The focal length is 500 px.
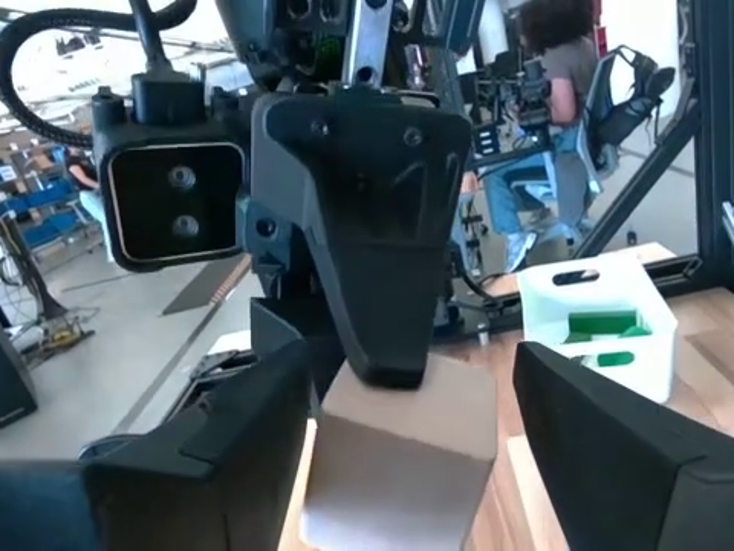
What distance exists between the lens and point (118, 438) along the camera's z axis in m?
0.605

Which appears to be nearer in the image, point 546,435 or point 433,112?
point 546,435

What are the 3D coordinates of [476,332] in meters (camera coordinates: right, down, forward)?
(0.145, 0.076, 0.656)

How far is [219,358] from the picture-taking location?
79.3 centimetres

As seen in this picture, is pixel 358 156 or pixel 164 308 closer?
pixel 358 156

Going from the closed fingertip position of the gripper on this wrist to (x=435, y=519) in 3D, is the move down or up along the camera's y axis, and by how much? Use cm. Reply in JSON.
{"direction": "down", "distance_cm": 1.9}

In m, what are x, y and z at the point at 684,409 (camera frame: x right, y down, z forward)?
(0.296, 0.125, 0.451)

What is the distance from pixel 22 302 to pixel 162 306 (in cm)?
133.7

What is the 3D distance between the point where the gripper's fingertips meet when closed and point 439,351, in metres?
0.574

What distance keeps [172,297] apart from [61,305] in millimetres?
1100

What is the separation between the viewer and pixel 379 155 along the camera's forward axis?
0.418 ft

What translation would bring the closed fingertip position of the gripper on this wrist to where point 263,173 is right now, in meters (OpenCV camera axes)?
(-0.040, -0.047, 0.025)

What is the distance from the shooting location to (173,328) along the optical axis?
3892mm

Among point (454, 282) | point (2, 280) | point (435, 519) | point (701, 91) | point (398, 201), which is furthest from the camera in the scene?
point (2, 280)

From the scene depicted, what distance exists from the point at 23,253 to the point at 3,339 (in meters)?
1.864

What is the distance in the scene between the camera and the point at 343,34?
14.2 cm

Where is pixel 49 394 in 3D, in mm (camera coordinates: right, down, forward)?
(-2129, 796, 3330)

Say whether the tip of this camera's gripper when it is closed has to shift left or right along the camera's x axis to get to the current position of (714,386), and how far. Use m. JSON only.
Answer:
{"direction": "right", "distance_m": 0.323}

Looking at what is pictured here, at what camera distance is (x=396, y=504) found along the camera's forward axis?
0.259ft

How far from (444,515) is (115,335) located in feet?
14.762

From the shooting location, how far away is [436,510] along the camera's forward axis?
0.256 feet

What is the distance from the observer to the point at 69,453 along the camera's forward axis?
100.21 inches

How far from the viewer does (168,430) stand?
0.217 feet

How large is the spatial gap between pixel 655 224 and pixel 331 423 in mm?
2736

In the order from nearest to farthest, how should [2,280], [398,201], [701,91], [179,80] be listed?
[398,201] < [179,80] < [701,91] < [2,280]

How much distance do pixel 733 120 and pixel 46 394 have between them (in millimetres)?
3923

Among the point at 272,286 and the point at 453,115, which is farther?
the point at 272,286
